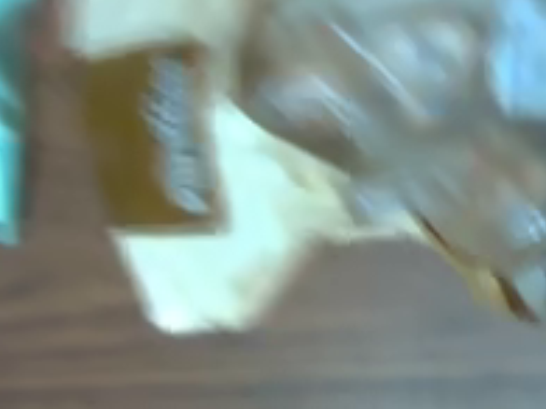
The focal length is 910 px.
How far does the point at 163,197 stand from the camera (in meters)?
0.367

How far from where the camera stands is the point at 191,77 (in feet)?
1.191

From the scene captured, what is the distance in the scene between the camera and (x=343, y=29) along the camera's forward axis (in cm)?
33.7

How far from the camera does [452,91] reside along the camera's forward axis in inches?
12.94

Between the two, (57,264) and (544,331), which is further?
(57,264)

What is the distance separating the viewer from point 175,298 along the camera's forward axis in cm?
37.5

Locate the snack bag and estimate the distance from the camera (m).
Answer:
(432, 116), 0.334 m

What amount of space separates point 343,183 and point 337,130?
0.021m

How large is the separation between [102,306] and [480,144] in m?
0.179

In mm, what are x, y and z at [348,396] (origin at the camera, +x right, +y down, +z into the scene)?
(32, 80, 381)

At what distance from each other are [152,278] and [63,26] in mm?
104

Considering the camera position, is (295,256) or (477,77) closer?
(477,77)

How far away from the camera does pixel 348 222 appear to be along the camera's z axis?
1.164 feet

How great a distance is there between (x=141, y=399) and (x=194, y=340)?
0.134 feet

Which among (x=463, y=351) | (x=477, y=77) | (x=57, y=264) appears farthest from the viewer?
(x=57, y=264)

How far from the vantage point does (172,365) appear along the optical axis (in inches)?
16.05

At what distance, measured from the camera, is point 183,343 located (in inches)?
15.84

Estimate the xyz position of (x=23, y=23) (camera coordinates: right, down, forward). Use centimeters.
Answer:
(-9.4, -7.1, 38.3)
